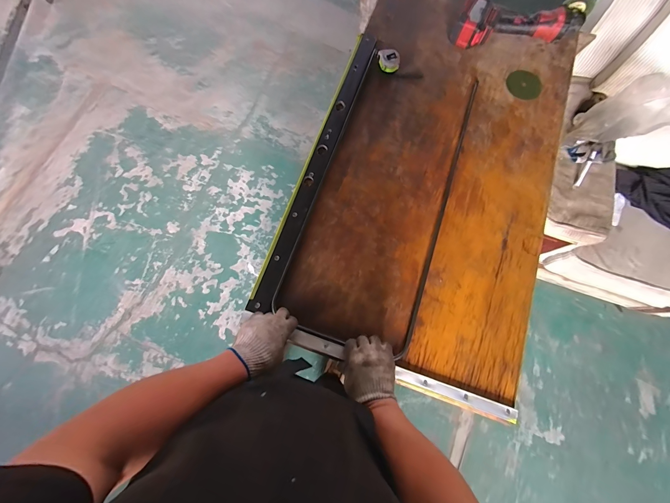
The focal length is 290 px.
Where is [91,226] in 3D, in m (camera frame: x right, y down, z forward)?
(-1.234, -0.128, 1.473)

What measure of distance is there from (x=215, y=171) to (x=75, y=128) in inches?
31.87

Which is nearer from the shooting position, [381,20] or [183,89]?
[381,20]

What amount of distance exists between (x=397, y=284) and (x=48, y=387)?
1685mm

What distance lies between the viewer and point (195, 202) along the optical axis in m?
1.548

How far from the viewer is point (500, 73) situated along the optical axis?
87.3 centimetres

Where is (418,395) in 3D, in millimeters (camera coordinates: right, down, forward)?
(388, 668, 1349)

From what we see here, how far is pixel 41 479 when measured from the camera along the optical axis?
0.241 metres

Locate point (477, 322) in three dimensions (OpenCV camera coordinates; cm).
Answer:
(33.6, 16.7, 68.5)

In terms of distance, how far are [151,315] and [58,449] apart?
127.3 cm

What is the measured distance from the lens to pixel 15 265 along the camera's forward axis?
1417mm

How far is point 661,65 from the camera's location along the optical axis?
39.05 inches

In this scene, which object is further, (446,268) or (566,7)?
(566,7)

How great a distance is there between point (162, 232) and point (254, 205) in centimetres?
48.2

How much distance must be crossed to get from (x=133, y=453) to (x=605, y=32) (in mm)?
1699

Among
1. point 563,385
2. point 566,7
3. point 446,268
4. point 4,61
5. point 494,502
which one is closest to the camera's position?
point 446,268

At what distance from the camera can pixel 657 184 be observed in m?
1.205

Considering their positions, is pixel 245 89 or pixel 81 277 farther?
pixel 245 89

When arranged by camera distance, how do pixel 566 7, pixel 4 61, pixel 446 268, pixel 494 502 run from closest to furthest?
pixel 446 268
pixel 566 7
pixel 494 502
pixel 4 61

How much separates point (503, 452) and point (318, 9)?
2755 mm

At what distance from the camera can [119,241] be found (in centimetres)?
145.5

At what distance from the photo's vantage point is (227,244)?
148.2cm

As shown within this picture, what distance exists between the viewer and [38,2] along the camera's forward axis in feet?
5.573
